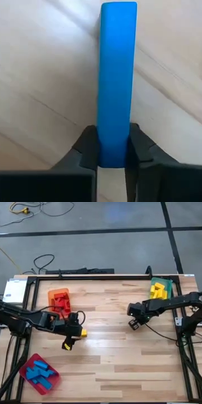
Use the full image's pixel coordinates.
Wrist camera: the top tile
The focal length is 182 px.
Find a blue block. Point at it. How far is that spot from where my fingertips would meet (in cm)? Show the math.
Where the fingertips would meet: pixel (102, 132), depth ≈ 10.9 cm
Blue block: pixel (116, 78), depth ≈ 8.0 cm
Forward = object depth - fingertip depth = 8.0 - 10.9 = -2.9 cm
Right of the fingertips ≈ 0.4 cm
Down from the fingertips ≈ -2.9 cm
Distance = sqrt(forward^2 + right^2 + down^2) = sqrt((-2.9)^2 + 0.4^2 + (-2.9)^2) = 4.1 cm
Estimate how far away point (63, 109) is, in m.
0.10
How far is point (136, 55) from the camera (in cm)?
9.8
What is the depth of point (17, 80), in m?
0.10
